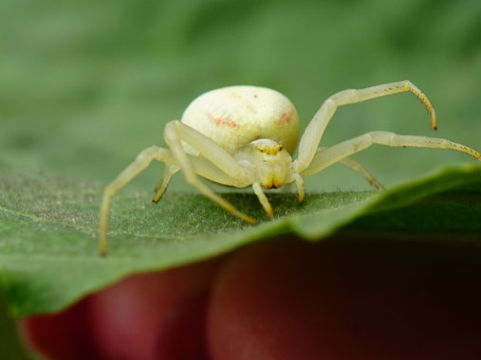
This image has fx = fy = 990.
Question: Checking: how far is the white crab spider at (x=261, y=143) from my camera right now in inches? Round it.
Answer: 2 inches.

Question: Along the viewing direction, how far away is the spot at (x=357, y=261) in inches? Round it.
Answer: 2 inches.

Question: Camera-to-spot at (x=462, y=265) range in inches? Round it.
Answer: 2 inches.

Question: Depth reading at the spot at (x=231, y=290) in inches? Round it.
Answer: 2 inches.

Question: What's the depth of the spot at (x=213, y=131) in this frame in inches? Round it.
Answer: 2 inches.

